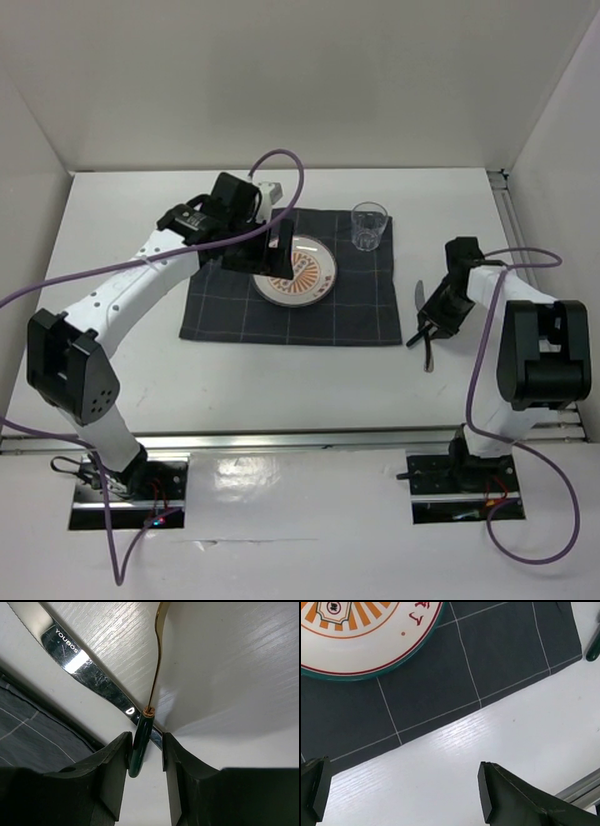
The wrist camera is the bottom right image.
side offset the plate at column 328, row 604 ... Left by 7.3 cm.
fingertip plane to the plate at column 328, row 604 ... 18.1 cm.
